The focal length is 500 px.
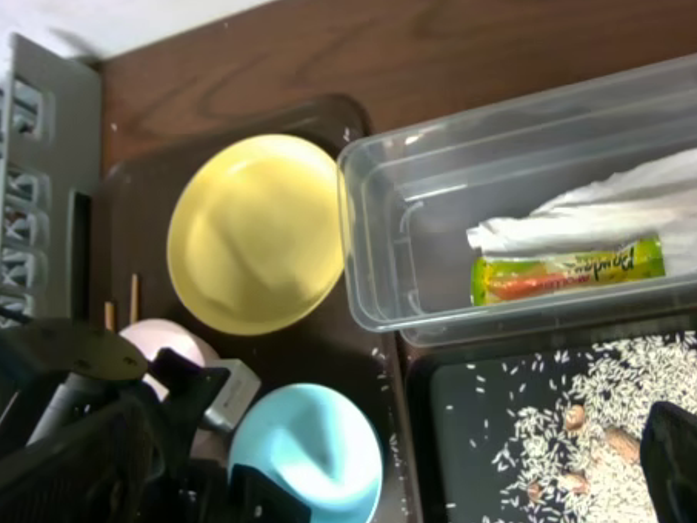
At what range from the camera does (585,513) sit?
0.328 m

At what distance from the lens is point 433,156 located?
36.7 centimetres

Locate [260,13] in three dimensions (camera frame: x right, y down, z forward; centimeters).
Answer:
(-9.3, -26.5, 53.9)

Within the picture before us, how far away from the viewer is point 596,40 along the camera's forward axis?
1.323 ft

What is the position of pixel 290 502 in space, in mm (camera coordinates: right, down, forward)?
(-38, 160, 336)

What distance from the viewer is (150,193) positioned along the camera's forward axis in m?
0.531

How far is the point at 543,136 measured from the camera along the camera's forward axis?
0.358m

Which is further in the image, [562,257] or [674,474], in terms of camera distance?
[562,257]

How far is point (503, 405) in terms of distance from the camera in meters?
0.363

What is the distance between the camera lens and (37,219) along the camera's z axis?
48.7 centimetres

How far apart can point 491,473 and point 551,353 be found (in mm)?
98

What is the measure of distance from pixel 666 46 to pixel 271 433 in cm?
44.6

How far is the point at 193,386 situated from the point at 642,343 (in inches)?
12.04

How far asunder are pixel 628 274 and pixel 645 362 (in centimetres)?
6.5

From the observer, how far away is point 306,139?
480 millimetres

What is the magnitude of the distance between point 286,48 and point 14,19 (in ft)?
0.935

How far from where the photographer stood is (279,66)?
0.513 metres

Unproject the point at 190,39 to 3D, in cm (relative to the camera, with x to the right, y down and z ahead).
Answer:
(-17.4, -24.7, 56.7)

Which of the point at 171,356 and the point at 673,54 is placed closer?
the point at 171,356

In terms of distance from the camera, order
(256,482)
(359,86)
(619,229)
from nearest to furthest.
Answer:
(256,482) → (619,229) → (359,86)

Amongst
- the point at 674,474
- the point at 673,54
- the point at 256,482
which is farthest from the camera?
the point at 673,54

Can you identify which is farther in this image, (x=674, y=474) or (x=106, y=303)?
(x=106, y=303)

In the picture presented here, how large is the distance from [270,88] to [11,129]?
23.9 cm
